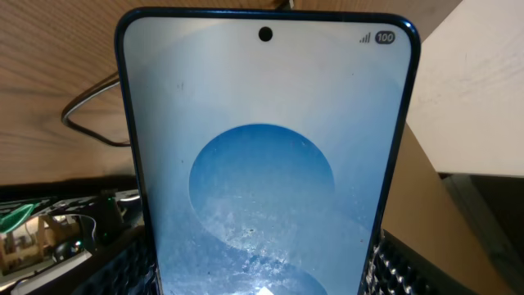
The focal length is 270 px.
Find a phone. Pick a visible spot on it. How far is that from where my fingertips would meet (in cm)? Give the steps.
Where the fingertips would meet: pixel (261, 242), depth: about 9.5 cm
Phone: pixel (266, 91), depth: about 7.0 cm
Forward = object depth - fingertip depth = 7.0 - 9.5 = -2.5 cm
Right of the fingertips: about 0.2 cm
Down from the fingertips: about -4.9 cm
Total distance = sqrt(forward^2 + right^2 + down^2) = sqrt((-2.5)^2 + 0.2^2 + (-4.9)^2) = 5.5 cm
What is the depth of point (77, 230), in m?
0.47
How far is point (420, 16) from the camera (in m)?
0.46
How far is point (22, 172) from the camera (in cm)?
32.3
